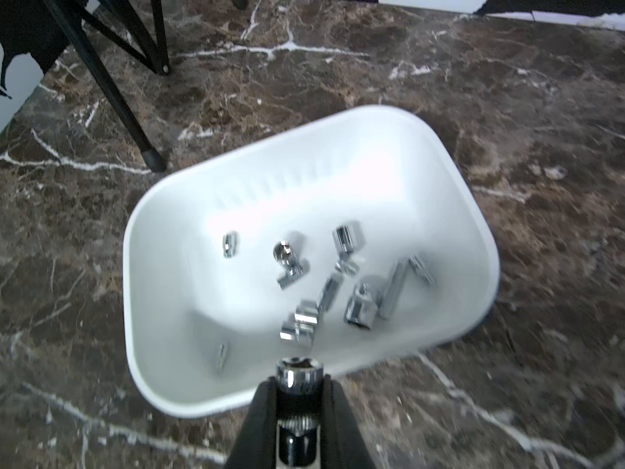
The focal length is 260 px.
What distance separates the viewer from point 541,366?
0.20m

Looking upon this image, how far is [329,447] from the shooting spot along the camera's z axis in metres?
0.07

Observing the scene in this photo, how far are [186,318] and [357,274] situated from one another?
15.2cm

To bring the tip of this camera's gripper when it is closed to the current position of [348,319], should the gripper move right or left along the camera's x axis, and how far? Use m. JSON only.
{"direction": "right", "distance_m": 0.034}

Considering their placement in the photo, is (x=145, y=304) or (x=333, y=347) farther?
(x=333, y=347)

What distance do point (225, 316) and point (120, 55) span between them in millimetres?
391

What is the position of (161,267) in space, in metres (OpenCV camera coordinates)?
(-0.123, 0.025, 0.205)

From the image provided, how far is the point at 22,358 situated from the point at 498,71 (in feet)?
1.80

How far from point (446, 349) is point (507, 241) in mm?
100

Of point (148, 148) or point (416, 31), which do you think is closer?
point (148, 148)

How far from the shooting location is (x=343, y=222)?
24.2cm

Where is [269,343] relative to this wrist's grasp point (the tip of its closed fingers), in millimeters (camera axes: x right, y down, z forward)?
(-31, 33, 122)

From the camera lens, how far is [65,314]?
245 mm

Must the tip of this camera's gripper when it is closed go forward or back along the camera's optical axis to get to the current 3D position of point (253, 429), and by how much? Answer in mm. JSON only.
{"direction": "back", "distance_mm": 27}

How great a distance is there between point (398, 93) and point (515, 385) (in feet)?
0.87

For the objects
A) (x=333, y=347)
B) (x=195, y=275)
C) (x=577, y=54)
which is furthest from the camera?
(x=577, y=54)

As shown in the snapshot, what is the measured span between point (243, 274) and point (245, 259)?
13mm

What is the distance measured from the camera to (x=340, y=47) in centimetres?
32.3

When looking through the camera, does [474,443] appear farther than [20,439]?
No

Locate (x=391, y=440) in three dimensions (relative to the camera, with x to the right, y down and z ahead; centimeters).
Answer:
(5.7, 14.0, 19.3)

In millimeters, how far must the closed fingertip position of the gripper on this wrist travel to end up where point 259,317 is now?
138

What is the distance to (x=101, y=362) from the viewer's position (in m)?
0.23

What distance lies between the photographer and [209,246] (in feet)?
0.80

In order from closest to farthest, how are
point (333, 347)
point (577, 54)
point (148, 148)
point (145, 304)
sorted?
1. point (145, 304)
2. point (333, 347)
3. point (148, 148)
4. point (577, 54)

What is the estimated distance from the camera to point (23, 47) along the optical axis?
1.209ft

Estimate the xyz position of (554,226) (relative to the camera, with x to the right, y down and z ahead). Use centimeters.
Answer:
(20.0, -0.6, 23.3)

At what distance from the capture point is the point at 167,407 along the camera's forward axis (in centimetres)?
15.7
